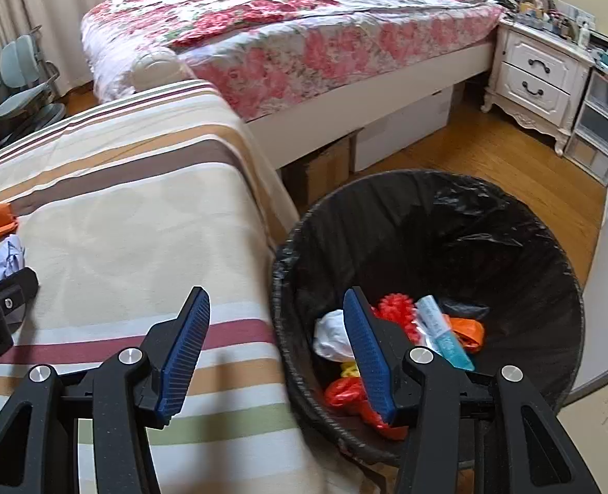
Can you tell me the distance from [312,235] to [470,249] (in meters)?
0.18

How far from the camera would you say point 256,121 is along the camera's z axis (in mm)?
678

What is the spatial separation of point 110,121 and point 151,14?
87.8 centimetres

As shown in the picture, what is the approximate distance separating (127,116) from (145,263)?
215mm

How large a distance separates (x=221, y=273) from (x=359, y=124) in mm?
888

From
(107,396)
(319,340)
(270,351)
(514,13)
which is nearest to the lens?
(107,396)

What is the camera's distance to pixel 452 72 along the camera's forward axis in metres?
1.09

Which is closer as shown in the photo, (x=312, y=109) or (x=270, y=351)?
(x=270, y=351)

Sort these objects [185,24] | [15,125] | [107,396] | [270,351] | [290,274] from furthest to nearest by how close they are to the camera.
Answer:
[15,125]
[185,24]
[290,274]
[270,351]
[107,396]

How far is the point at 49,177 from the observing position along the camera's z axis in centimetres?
22.0

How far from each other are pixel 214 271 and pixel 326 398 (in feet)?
0.44

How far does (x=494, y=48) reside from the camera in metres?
1.21

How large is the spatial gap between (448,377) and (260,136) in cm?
72.0

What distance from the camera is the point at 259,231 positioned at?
227mm

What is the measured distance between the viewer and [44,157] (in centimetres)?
24.7

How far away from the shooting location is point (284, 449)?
0.11 meters

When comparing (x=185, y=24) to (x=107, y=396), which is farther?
(x=185, y=24)

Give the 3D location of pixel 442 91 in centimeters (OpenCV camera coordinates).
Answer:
(61.1, -64.7, 116.7)

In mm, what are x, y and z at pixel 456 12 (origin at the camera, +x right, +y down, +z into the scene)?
(618, -876, 883)

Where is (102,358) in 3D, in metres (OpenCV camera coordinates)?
(-0.094, 0.056, 0.125)

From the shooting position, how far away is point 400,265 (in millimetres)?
322

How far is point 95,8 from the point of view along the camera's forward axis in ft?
3.74

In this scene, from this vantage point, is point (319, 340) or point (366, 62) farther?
point (366, 62)
